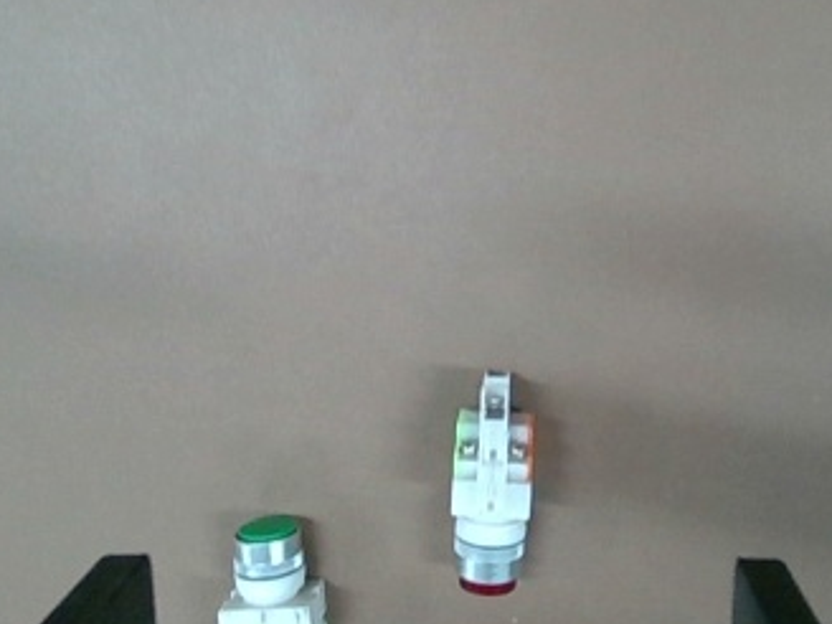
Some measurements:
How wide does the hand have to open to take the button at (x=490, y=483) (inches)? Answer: 1.2 inches wide.
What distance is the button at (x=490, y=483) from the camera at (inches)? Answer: 14.7 inches, roughly.
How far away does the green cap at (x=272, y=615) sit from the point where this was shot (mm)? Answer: The camera is 387 millimeters from the green cap at (x=272, y=615).
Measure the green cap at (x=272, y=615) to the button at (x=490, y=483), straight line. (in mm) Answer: Approximately 104 millimeters.
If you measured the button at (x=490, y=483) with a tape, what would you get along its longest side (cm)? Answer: Somewhere around 8.6 centimeters.
